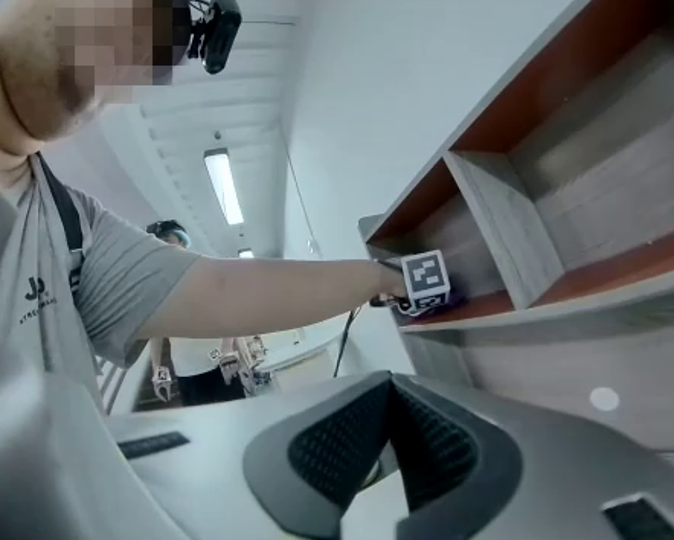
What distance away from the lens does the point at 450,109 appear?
347 millimetres

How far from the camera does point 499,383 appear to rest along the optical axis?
15.22 inches

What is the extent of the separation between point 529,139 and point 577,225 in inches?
5.50

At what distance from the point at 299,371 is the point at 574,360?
107.5 centimetres

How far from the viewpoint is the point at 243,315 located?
0.306 m

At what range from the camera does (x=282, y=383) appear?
1078mm

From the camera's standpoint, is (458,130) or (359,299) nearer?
(458,130)

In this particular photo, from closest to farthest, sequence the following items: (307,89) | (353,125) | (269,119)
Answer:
(353,125), (307,89), (269,119)

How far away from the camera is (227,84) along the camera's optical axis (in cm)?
139.1

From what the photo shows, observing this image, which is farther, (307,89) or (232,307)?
(307,89)

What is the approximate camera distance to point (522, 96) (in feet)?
0.475

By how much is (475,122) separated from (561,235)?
20.1 centimetres

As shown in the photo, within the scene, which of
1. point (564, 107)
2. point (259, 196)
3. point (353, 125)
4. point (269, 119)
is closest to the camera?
point (564, 107)

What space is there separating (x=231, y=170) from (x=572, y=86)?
2.158 meters

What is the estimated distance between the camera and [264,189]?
109.88 inches

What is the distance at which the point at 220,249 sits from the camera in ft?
12.843

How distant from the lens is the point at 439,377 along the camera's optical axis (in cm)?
45.5

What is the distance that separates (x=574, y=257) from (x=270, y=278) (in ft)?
1.364

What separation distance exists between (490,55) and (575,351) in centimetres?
50.9

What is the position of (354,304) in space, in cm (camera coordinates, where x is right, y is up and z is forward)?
(2.7, -5.4, 36.4)

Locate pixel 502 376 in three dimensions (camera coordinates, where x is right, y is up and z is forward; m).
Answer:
(0.327, -0.231, 0.375)

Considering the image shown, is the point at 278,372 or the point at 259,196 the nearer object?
the point at 278,372

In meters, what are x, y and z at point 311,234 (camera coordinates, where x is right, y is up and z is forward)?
(-0.177, 0.245, 1.606)
